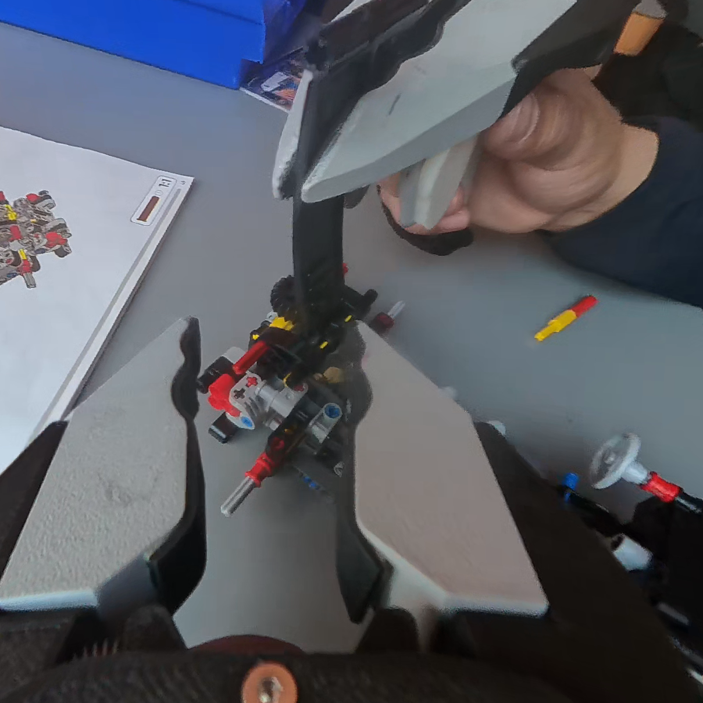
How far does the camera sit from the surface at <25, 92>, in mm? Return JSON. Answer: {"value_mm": 286}
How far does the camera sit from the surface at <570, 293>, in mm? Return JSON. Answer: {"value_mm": 312}
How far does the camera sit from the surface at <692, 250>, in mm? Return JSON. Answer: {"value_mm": 297}
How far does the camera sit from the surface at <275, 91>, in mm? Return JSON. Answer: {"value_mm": 371}
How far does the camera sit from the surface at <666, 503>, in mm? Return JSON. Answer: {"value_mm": 177}
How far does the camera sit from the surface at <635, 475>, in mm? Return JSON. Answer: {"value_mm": 175}
